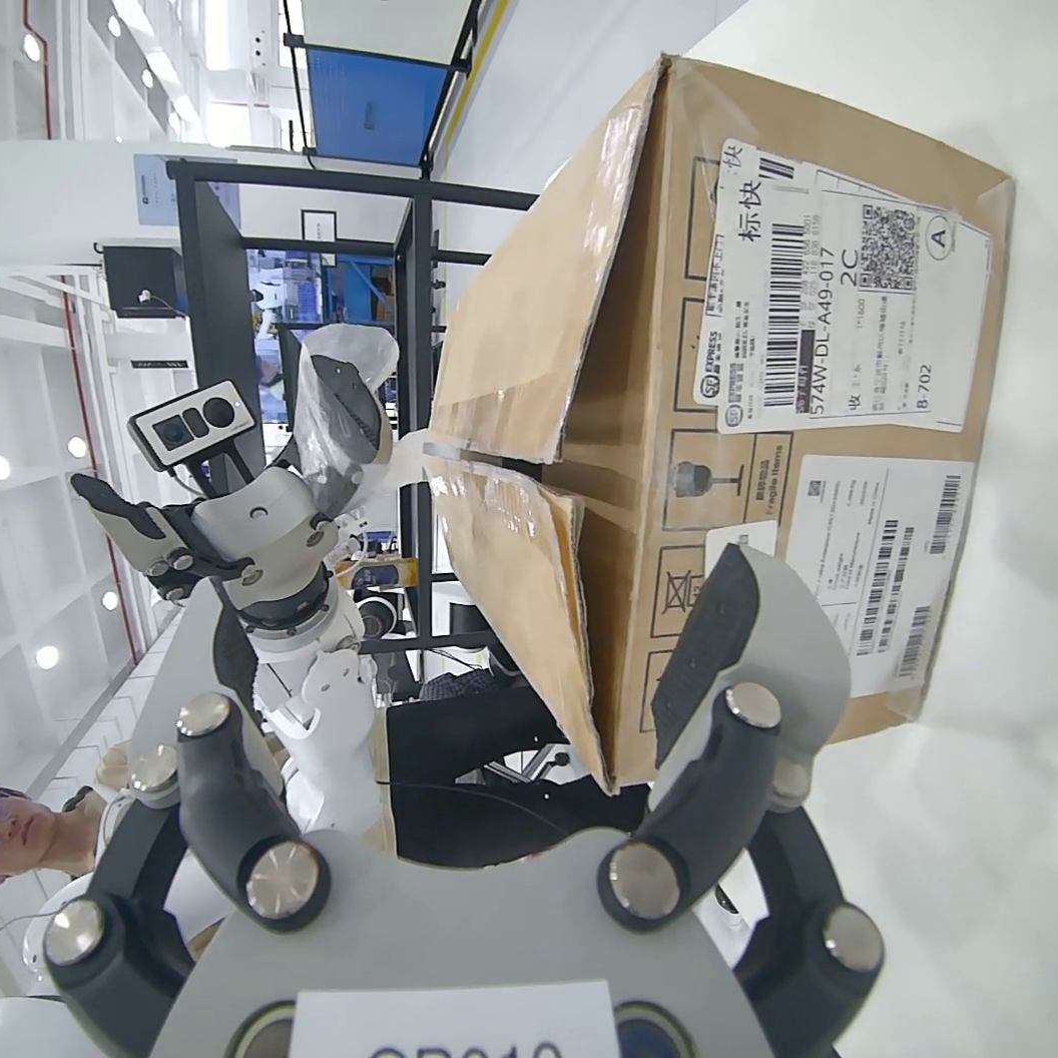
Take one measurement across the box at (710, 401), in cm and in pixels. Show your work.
Real size ≈ 24.0 cm
Endpoints: (637, 780), (773, 82)
Size in pixels = sqrt((773 - 637)^2 + (780 - 82)^2) = 711 px
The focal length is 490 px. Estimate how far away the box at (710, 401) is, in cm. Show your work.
Distance = focal length * real size / size in pixels = 490 * 24.0 / 711 = 16.5 cm
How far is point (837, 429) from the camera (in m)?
0.17
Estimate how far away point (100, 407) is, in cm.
435.9
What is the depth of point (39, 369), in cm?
425.8
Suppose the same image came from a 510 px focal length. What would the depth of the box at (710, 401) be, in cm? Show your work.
Distance = focal length * real size / size in pixels = 510 * 24.0 / 711 = 17.2 cm
